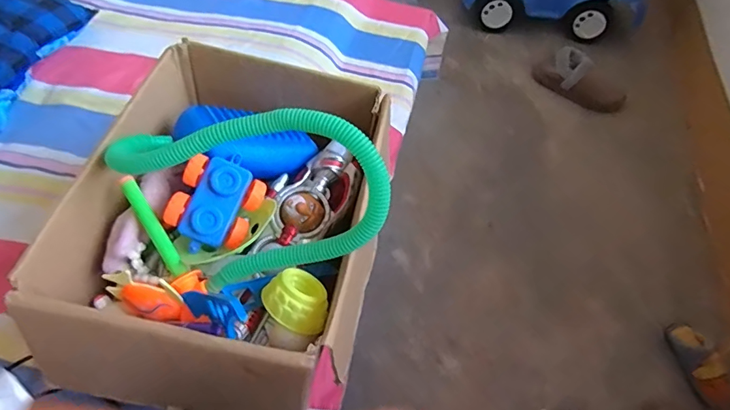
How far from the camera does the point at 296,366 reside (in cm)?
37.7

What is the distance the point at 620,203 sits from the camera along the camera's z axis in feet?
4.20

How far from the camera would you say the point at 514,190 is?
123.0 cm

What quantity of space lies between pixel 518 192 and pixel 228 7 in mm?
844

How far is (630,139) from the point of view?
135.7cm

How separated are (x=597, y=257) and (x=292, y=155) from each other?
929 mm

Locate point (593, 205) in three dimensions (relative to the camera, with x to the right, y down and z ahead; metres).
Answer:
(0.632, 0.003, 1.283)

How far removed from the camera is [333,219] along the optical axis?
53.0 cm

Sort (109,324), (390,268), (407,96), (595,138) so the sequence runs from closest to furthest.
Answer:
(109,324)
(407,96)
(390,268)
(595,138)

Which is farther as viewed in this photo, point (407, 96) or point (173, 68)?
point (407, 96)

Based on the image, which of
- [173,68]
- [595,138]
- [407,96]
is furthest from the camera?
[595,138]

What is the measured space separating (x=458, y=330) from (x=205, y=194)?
2.265 feet

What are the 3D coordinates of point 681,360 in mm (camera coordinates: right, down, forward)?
(647, 317, 950)

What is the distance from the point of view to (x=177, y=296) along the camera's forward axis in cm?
44.8

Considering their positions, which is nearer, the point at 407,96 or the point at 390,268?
the point at 407,96

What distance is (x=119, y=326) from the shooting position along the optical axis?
14.94 inches

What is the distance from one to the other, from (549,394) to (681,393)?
0.26m

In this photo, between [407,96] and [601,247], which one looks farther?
[601,247]

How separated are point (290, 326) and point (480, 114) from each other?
3.652 ft

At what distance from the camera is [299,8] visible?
1.05 metres

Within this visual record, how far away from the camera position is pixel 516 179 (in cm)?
126.9

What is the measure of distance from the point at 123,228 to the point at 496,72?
1.28 meters

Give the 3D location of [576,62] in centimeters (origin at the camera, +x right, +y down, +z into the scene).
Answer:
(62.8, -42.3, 137.6)
